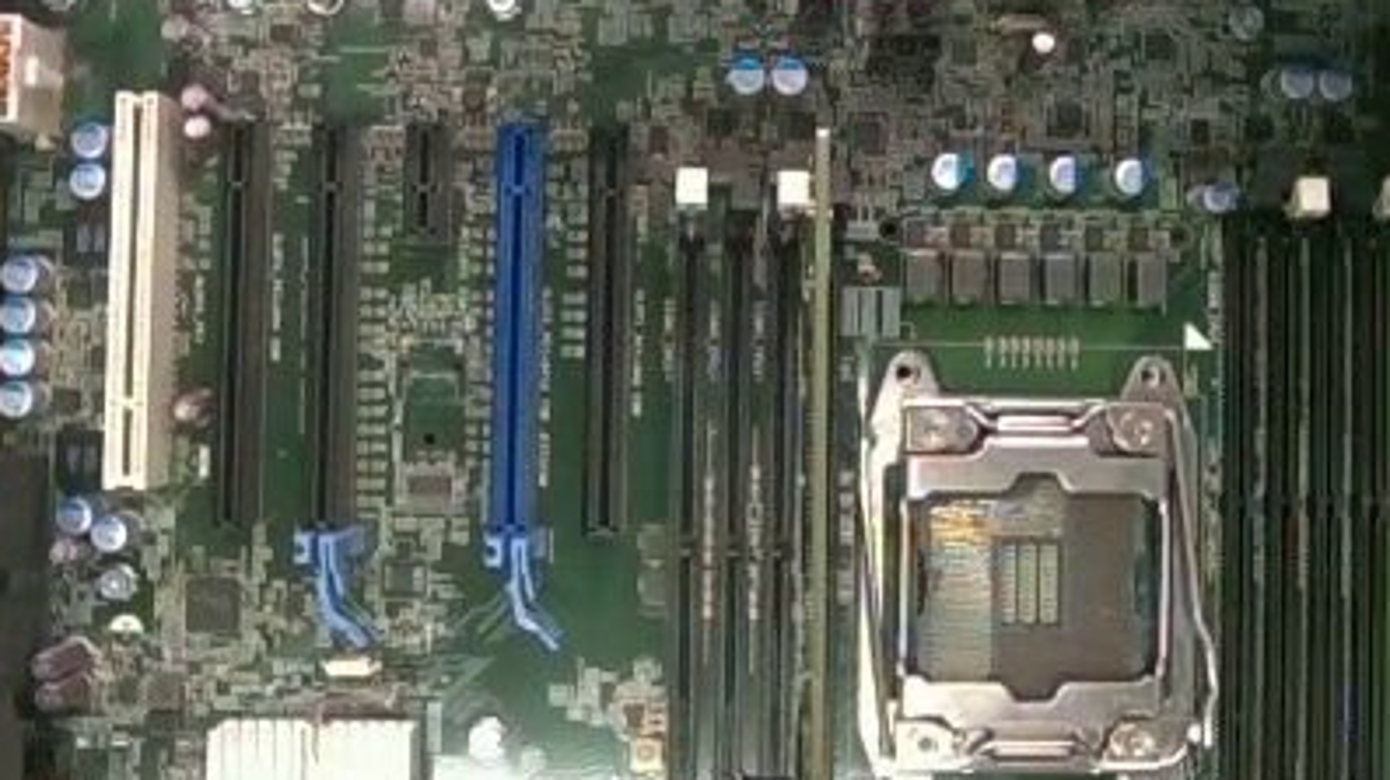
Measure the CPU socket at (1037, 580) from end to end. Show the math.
Physical span ≈ 8.3 cm
Endpoints: (1032, 771), (1042, 401)
Span in pixels = √((1042 - 1032)² + (771 - 401)²) = 370 px
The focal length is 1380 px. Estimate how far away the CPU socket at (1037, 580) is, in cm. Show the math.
Depth = focal length × physical span / span in pixels = 1380 × 8.3 / 370 = 31.0 cm
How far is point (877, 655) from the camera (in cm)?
31.0
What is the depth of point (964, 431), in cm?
31.1
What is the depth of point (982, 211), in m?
0.32
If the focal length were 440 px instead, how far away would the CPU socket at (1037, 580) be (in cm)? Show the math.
Depth = focal length × physical span / span in pixels = 440 × 8.3 / 370 = 9.9 cm
